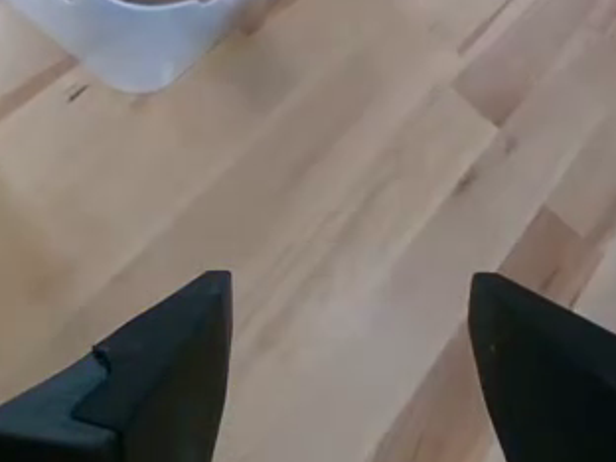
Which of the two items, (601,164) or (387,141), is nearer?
(387,141)

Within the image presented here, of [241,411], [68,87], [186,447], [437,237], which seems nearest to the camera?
[186,447]

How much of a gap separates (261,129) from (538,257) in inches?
6.21

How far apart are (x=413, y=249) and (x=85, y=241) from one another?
15.3cm

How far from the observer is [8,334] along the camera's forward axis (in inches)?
10.08

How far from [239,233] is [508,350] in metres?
0.212

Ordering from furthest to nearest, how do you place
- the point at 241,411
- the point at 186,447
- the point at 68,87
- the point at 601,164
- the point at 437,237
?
1. the point at 601,164
2. the point at 437,237
3. the point at 68,87
4. the point at 241,411
5. the point at 186,447

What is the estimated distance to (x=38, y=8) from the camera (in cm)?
28.1

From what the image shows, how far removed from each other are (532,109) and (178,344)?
1.095 feet

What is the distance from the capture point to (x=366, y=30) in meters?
0.352

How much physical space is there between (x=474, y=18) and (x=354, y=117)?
111mm

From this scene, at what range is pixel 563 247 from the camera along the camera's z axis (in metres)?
0.341

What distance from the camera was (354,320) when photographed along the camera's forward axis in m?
0.297

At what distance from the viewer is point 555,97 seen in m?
0.373

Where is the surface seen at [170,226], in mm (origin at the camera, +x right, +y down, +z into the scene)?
(-62, -3, 287)

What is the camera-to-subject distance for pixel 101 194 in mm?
284

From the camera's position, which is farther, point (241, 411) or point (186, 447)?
point (241, 411)

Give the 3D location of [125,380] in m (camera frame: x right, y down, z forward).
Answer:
(-0.019, 0.016, 0.068)

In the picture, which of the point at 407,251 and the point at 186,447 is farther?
the point at 407,251

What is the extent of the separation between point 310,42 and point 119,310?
17.2 centimetres

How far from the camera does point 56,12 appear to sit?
0.885 ft

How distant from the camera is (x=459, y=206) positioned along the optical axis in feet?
1.088

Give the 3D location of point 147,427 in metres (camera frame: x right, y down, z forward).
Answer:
(-0.015, 0.018, 0.061)
